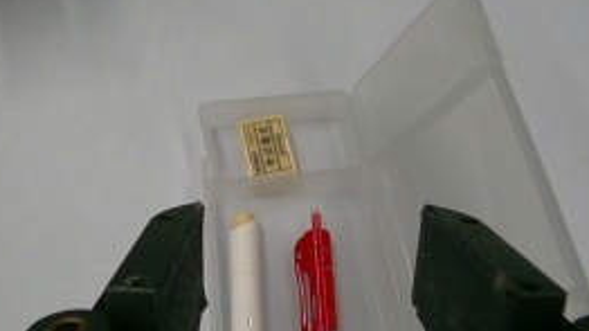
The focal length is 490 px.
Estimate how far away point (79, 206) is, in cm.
22.8
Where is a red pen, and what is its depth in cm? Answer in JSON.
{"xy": [324, 316], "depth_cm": 19.4}
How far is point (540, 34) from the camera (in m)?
0.27
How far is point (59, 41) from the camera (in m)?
0.27
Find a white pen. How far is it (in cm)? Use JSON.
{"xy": [248, 329], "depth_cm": 19.8}
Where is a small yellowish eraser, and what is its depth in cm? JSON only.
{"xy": [266, 145], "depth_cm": 22.4}
